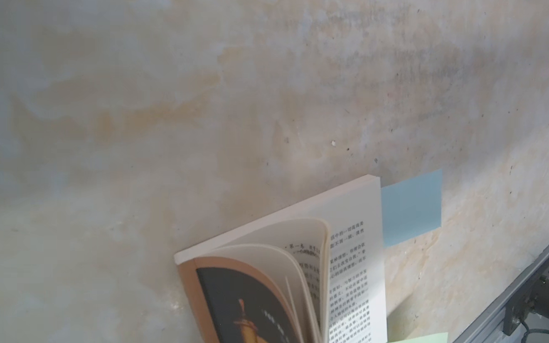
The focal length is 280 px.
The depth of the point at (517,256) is 15.8 inches.
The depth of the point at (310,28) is 6.6 inches.
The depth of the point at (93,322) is 5.6 inches.
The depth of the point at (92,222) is 5.3 inches.
